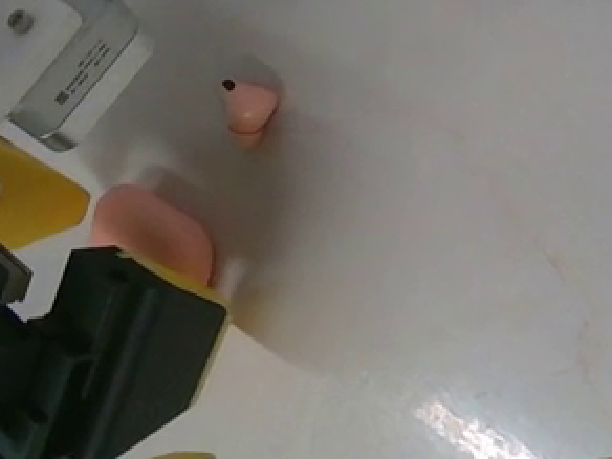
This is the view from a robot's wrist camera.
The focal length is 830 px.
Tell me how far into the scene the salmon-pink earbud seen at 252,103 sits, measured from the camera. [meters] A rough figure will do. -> 0.27 meters.
